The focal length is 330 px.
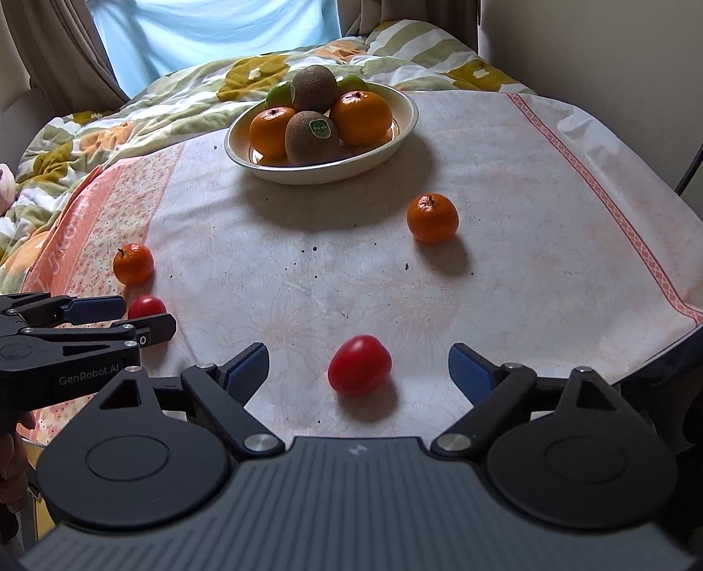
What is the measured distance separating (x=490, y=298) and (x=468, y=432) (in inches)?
6.41

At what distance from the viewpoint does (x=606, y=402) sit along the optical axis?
64 mm

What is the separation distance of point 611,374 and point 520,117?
326 millimetres

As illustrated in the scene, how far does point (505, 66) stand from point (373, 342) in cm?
135.8

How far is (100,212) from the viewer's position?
12.81 inches

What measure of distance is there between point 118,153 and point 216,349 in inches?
36.21

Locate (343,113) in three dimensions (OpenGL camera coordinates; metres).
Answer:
(-0.011, 0.146, -0.280)

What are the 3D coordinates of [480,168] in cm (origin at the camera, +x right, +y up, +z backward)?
(12.0, 9.9, -28.9)

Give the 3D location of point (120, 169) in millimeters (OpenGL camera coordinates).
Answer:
(-349, 151, -378)

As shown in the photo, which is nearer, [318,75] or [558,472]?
[558,472]

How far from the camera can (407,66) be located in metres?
0.78

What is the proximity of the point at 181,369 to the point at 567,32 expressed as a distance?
1186 millimetres

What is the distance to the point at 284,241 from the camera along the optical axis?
25.5 centimetres

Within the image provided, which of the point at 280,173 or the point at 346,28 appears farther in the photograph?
the point at 346,28

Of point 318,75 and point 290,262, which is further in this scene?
point 318,75

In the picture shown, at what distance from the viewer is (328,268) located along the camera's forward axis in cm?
23.5

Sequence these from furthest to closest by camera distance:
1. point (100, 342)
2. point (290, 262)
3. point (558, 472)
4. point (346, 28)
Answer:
point (346, 28) > point (290, 262) > point (100, 342) > point (558, 472)

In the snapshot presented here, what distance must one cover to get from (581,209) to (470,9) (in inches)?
53.19

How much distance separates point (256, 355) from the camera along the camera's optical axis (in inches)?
4.59

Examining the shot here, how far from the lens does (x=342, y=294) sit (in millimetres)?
221

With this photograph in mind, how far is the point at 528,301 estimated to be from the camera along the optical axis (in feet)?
0.66

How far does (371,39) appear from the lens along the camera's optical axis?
1045 millimetres

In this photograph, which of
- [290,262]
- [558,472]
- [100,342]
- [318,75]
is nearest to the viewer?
[558,472]
